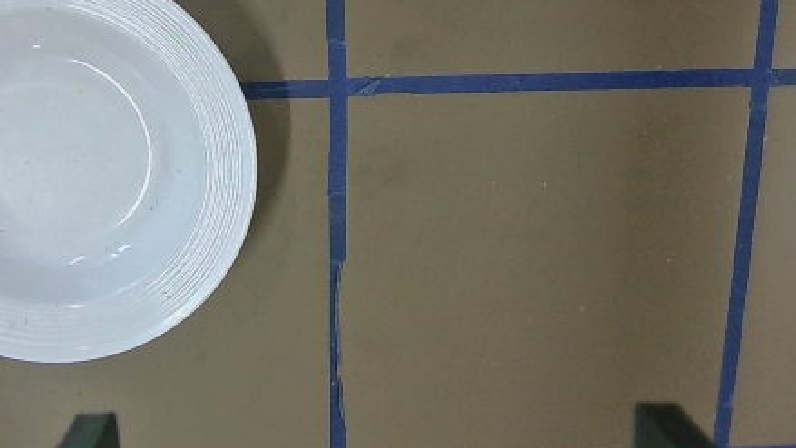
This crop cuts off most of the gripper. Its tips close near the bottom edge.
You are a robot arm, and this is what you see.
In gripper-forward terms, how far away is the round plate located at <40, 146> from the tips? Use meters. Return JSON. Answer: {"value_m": 0.307}
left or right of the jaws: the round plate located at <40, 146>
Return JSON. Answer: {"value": "left"}
